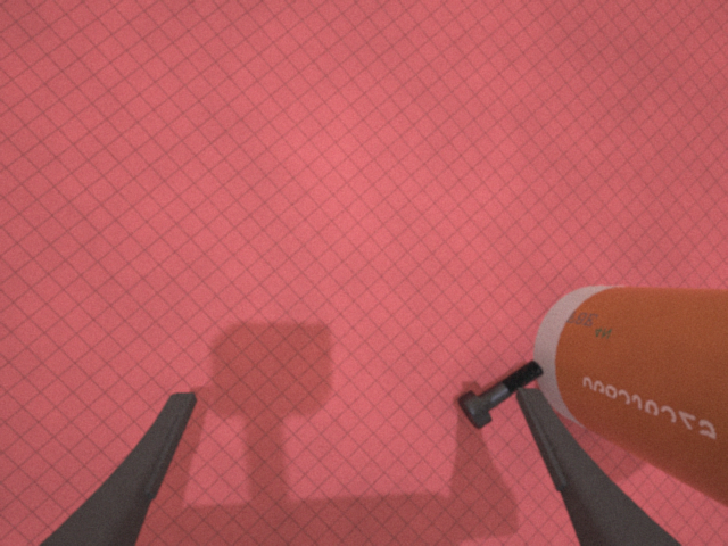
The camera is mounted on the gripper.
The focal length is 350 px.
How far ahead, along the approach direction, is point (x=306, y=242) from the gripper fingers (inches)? roughly 2.3 inches
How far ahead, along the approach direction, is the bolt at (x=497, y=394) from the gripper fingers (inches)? roughly 0.8 inches
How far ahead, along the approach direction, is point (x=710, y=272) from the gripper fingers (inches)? roughly 2.8 inches
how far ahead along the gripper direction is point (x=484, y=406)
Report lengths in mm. roughly 13 millimeters
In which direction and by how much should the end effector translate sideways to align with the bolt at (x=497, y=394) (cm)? right: 6.1 centimeters
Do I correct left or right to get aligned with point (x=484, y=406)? right
